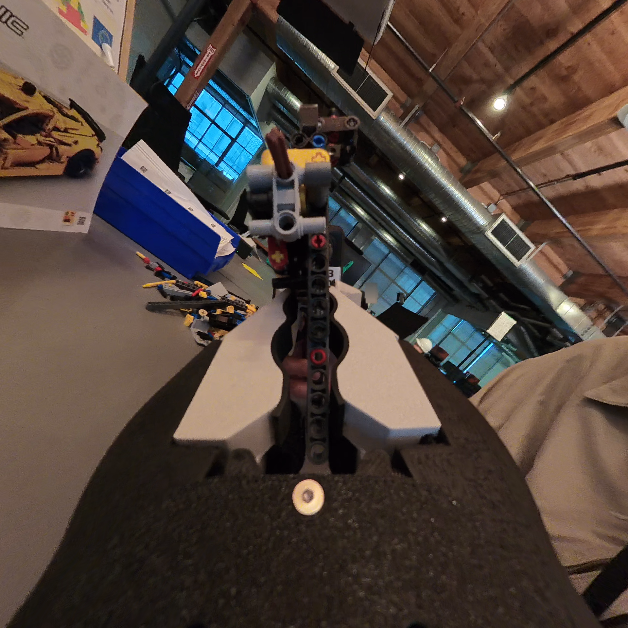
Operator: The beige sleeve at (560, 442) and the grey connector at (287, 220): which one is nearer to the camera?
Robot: the grey connector
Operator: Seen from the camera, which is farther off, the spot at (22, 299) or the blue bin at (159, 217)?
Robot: the blue bin at (159, 217)
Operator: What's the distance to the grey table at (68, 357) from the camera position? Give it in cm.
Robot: 19.8 cm
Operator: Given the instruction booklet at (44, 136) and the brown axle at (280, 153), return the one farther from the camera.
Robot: the instruction booklet
